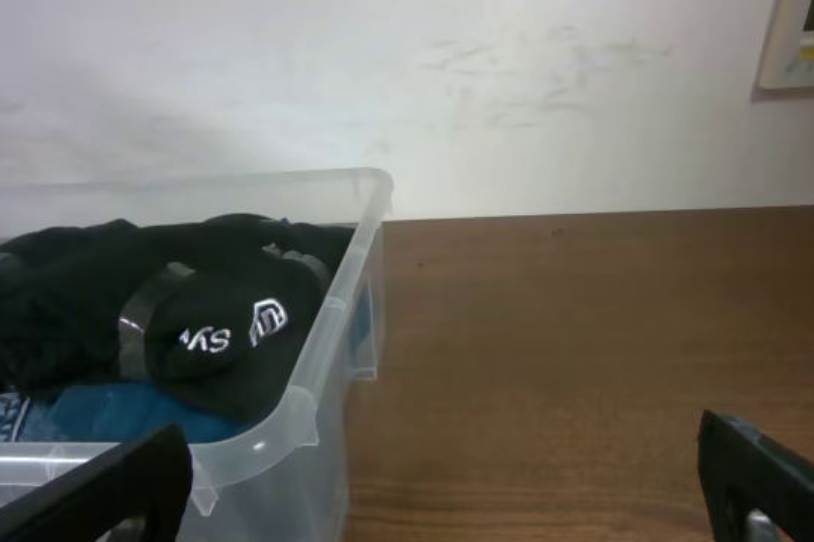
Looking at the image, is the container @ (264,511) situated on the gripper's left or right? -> Left.
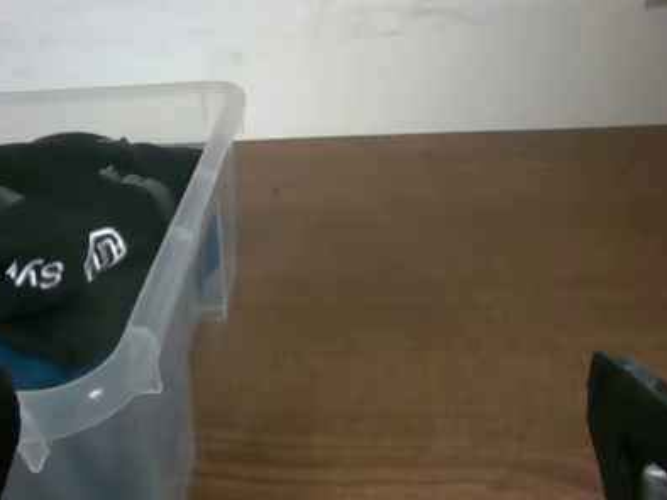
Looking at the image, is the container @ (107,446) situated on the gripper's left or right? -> Left.
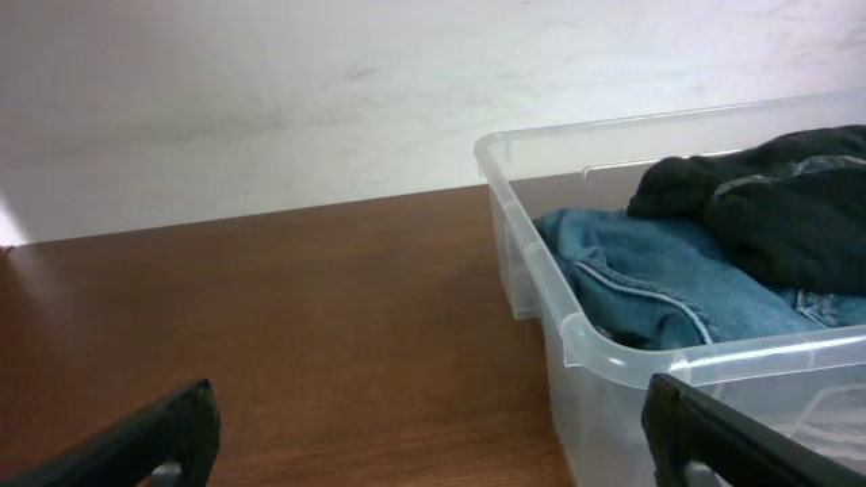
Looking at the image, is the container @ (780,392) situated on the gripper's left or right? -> Right.
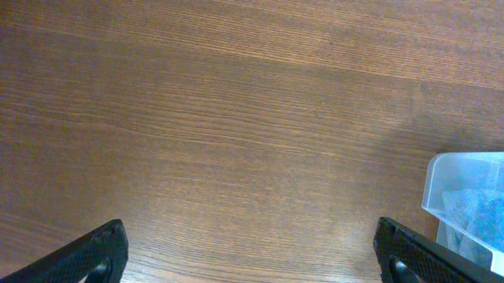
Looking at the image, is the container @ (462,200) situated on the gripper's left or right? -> Right.
